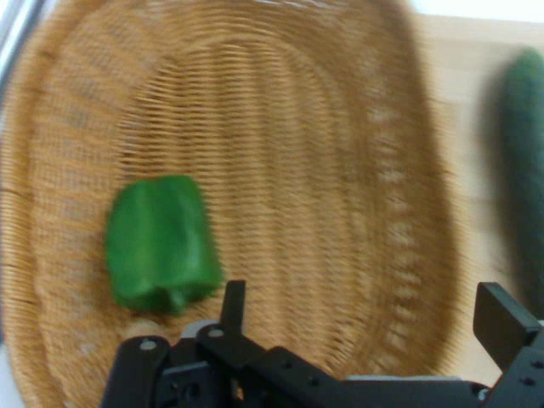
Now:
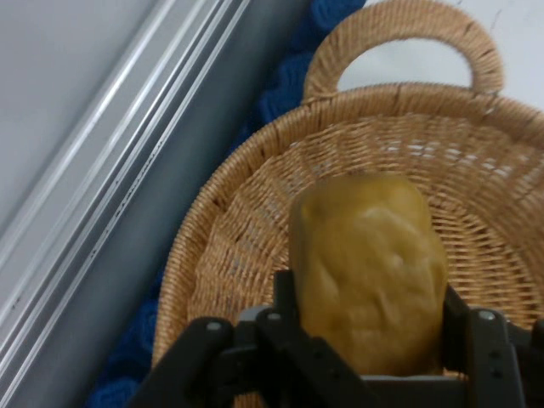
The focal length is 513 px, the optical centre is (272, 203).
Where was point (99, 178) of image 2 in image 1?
out of view
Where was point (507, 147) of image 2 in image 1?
out of view
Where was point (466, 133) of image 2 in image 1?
out of view
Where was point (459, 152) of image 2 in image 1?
out of view
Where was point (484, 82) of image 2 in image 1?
out of view
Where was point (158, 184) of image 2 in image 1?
hidden
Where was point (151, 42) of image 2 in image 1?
out of view
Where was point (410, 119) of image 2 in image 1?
out of view
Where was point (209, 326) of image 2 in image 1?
on the gripper
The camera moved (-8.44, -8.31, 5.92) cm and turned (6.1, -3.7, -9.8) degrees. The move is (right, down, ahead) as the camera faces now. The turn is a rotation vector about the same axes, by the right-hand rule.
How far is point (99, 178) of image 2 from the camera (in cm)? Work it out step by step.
Same point in image 1: out of view, so can't triangulate
Estimated depth ~ 45.2 cm
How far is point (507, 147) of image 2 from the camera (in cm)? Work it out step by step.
Same point in image 1: out of view, so can't triangulate
Estimated depth ~ 31.4 cm
